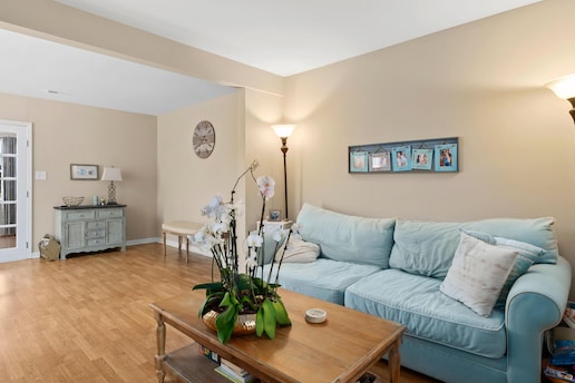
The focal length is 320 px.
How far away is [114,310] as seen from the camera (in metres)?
2.83

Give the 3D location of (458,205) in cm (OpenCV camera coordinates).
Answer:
(145, 12, 279)

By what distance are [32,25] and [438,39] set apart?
319cm

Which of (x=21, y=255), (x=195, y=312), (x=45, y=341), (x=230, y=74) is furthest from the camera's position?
(x=21, y=255)

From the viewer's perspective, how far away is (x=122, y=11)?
249 centimetres

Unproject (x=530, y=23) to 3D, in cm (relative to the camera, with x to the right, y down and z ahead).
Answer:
(181, -125, 248)

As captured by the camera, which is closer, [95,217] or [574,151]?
[574,151]

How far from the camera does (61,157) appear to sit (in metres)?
5.01

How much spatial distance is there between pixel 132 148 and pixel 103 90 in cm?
151

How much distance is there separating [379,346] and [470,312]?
0.73 metres

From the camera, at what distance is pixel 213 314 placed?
1481mm

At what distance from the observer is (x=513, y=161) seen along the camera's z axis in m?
2.54

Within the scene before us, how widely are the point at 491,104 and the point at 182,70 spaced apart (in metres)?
2.71

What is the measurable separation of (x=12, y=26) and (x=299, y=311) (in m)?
2.66

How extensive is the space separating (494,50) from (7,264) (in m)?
6.18

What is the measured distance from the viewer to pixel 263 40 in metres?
3.03

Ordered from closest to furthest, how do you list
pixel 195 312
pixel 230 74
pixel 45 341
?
pixel 195 312 < pixel 45 341 < pixel 230 74

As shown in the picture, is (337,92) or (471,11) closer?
(471,11)

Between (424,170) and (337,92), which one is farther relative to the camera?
(337,92)

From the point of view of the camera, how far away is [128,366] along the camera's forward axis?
197 centimetres

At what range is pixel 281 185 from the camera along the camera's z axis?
4.00 metres

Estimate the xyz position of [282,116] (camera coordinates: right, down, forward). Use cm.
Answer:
(-7, -96, 411)

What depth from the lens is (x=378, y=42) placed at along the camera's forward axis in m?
3.10
